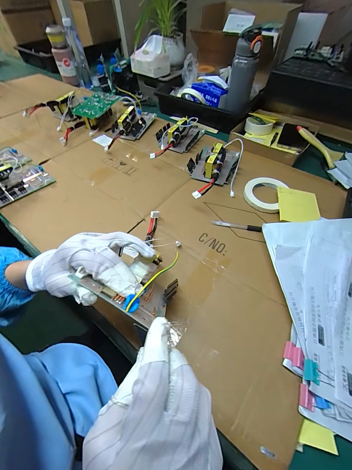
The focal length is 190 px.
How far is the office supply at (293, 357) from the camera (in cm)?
28.3
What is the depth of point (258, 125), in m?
0.634
